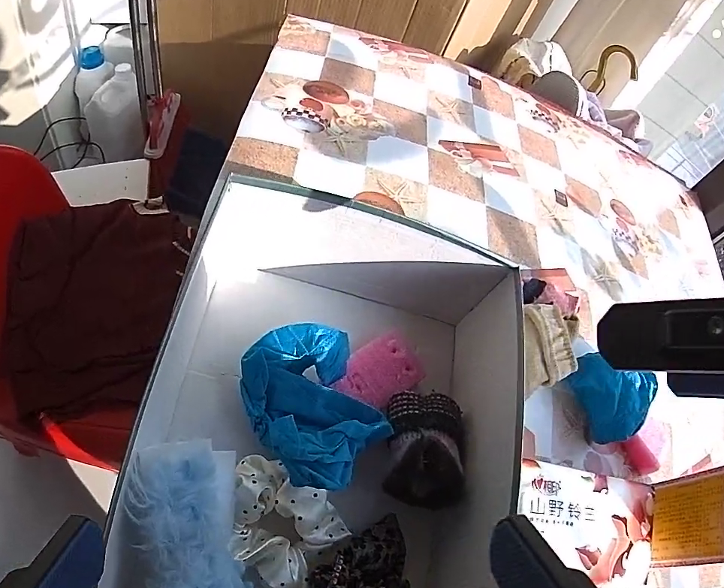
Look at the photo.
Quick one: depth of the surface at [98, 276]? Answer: 0.555 meters
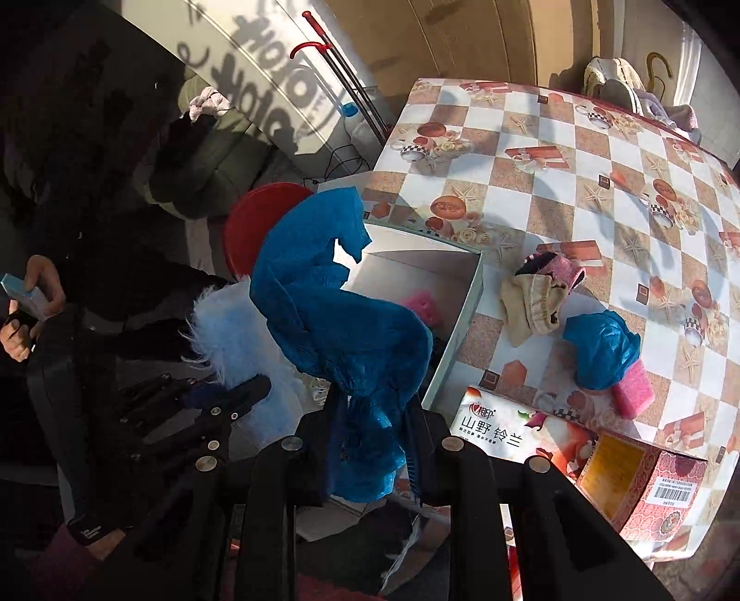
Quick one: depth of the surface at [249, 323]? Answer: 0.167 meters
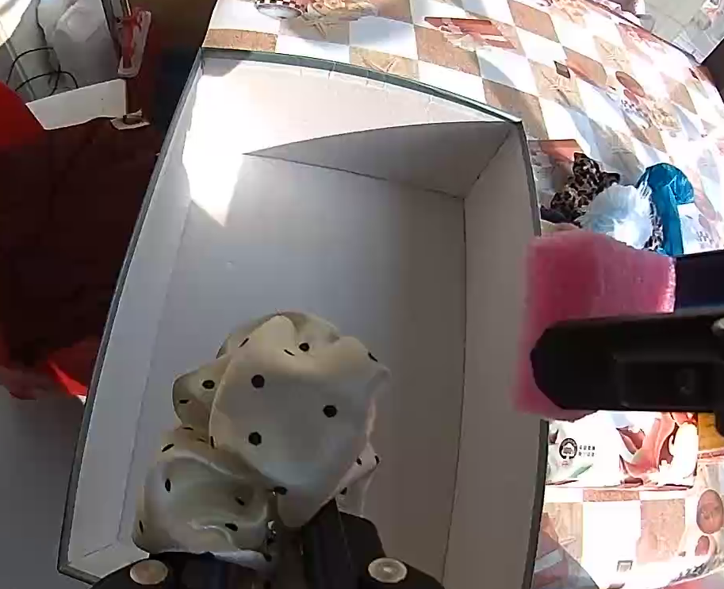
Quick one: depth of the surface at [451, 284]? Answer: 0.340 meters
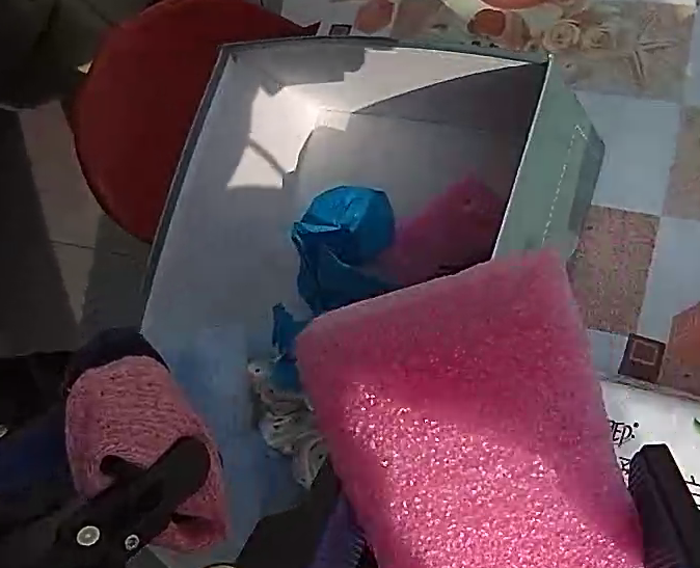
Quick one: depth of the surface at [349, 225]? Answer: 0.353 meters
